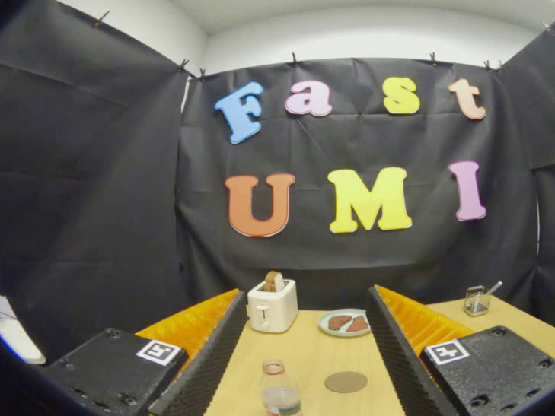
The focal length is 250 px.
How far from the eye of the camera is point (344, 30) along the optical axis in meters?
1.443

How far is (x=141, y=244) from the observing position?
96.1 centimetres

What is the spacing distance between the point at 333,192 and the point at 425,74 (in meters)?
1.030

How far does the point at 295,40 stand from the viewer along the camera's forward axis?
1556 mm

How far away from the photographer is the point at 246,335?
0.664 metres

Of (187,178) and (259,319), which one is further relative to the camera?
(187,178)

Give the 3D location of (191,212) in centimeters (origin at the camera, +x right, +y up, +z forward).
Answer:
(-40.6, -2.7, 113.0)

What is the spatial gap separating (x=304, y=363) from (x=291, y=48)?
6.946ft

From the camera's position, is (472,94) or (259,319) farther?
(472,94)

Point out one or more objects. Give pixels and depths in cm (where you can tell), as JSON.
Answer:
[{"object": "small clear bottle", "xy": [280, 395]}, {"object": "plate", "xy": [343, 322], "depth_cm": 70.3}, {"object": "wooden table", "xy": [314, 354], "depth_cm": 53.4}, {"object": "white toaster", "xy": [271, 306], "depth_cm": 69.4}, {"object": "small glass cup", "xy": [477, 301]}, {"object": "round brown coaster", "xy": [345, 382], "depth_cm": 39.7}]

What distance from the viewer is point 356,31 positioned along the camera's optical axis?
4.625 feet

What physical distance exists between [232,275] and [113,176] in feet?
2.344

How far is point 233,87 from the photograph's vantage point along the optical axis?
129.6 cm

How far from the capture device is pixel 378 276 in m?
0.908

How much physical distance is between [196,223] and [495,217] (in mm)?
1416

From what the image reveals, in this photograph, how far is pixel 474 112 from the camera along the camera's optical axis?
0.942m

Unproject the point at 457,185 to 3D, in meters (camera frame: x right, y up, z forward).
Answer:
(0.798, 0.110, 0.904)

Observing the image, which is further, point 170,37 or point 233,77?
point 170,37
